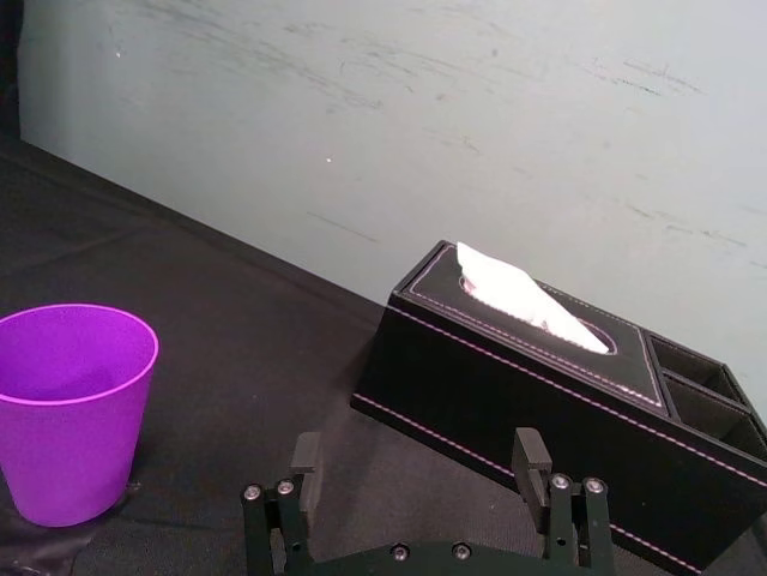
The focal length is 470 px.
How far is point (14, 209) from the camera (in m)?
0.40
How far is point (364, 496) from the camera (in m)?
0.27
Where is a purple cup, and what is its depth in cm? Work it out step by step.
Pixel: (76, 360)
Endpoints: (79, 304), (79, 522)
Apparent size = 522 - 304 = 218 px
Real size ~ 9.5 cm
Depth = focal length * real size / apparent size = 470 * 9.5 / 218 = 20.5 cm
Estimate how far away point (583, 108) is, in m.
0.56
